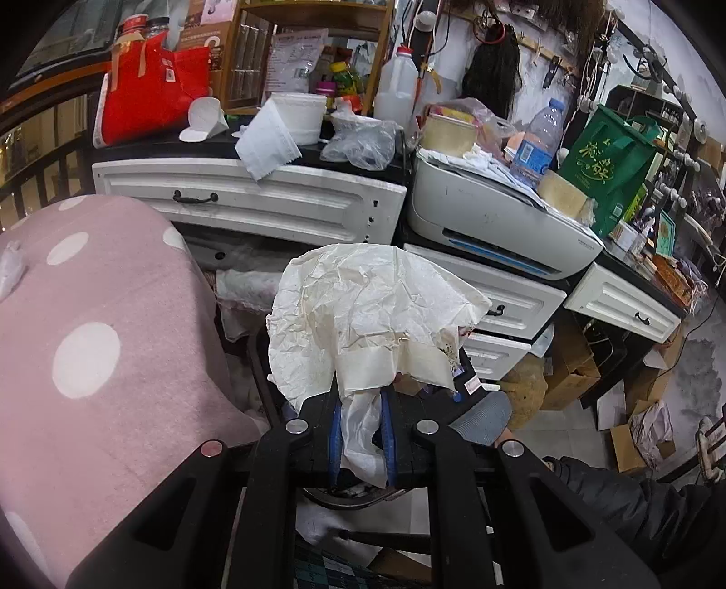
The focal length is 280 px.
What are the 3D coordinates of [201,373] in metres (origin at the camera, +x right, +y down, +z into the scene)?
(-0.099, 0.042, 0.146)

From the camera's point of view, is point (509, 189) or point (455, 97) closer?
point (509, 189)

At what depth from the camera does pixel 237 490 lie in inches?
2.47

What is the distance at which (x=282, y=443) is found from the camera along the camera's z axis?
6.9 cm

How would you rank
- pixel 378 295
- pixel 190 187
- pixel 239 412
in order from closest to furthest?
pixel 378 295
pixel 239 412
pixel 190 187

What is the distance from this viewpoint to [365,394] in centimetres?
10.0

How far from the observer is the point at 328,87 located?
0.525 m

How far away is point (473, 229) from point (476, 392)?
0.320 meters

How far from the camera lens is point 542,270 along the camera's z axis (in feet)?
1.607

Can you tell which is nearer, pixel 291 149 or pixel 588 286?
pixel 291 149

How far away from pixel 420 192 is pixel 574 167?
0.472 meters

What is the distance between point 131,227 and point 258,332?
0.226 metres

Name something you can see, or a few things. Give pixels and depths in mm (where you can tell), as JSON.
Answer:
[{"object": "small white wad", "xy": [12, 272]}, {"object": "big crumpled cream paper", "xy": [363, 317], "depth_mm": 119}, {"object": "pink dotted table", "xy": [91, 363]}, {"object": "printer", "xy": [490, 218], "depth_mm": 413}, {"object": "dark sleeve", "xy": [635, 512]}, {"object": "dark trash bin", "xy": [261, 358], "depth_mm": 353}]

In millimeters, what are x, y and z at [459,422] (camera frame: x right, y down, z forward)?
(66, 81, 172)

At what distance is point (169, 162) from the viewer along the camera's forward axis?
0.395m

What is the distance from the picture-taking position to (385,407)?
3.58 inches

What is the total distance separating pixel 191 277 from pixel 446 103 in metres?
0.615

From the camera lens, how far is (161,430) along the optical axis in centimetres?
11.1
